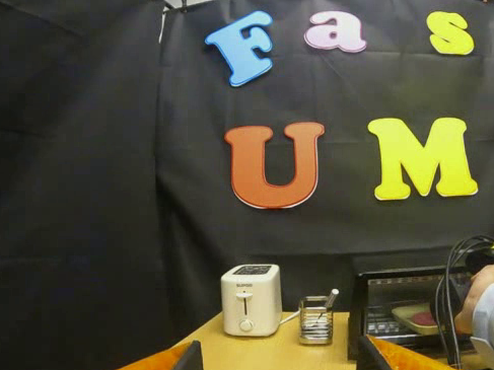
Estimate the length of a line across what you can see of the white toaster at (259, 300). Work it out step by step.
Real span ≈ 12.9 cm
Edge pixels: (222, 300), (281, 300)
Span in the image = 281 − 222 = 59 px
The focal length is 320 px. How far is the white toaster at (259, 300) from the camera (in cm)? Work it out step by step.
Depth = focal length × real span ÷ span in the image = 320 × 12.9 ÷ 59 = 70.0 cm
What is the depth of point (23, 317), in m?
0.549
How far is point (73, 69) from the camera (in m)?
0.690
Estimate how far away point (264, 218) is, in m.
0.989
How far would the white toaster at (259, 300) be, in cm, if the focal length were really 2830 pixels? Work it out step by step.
Depth = focal length × real span ÷ span in the image = 2830 × 12.9 ÷ 59 = 618.8 cm
